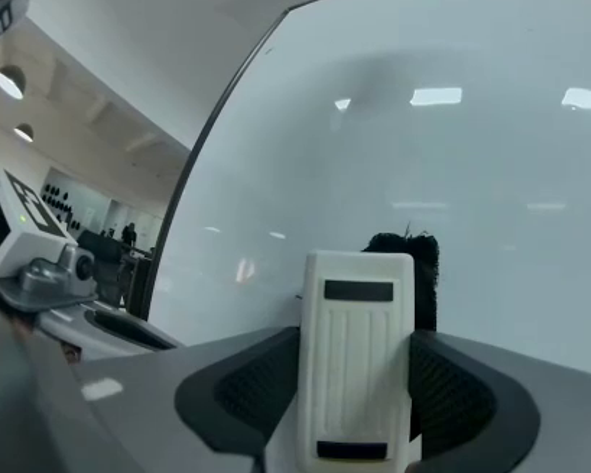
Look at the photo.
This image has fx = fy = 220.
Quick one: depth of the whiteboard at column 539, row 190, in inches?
2.9 inches or so.

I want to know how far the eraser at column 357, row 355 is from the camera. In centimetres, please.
Somewhere near 8.4 centimetres.

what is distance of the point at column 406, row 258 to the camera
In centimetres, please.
It's roughly 9.0 centimetres from the lens.

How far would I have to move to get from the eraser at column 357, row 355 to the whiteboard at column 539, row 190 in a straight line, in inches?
Just about 5.3 inches.

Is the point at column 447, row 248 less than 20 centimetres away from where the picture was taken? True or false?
true

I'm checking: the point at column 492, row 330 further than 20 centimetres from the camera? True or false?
false

